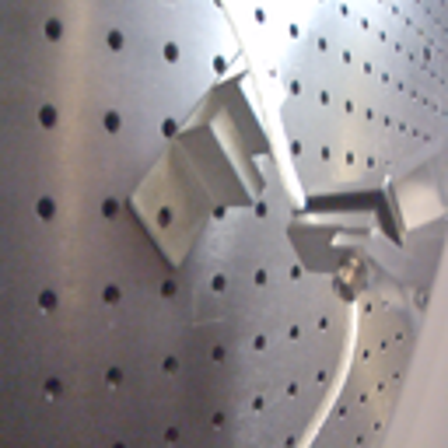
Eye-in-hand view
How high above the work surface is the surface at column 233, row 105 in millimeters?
~19 mm
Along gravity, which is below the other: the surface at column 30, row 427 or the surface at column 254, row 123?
the surface at column 30, row 427
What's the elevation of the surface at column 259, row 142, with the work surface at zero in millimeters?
~21 mm
